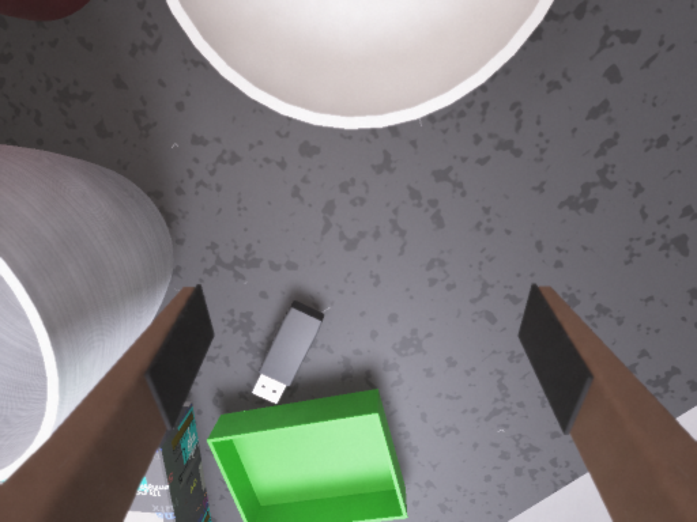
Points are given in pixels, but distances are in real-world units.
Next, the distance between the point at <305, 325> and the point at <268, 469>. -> 8.7 cm.
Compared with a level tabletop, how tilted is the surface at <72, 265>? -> 88 degrees.
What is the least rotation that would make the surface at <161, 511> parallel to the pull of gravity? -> 90 degrees.
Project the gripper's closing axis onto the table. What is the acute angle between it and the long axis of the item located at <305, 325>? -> 63 degrees.
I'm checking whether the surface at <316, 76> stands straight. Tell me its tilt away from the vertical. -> 48 degrees.
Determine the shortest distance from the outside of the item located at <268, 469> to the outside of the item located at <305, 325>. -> 0.5 cm.
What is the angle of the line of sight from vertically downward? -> 20 degrees.
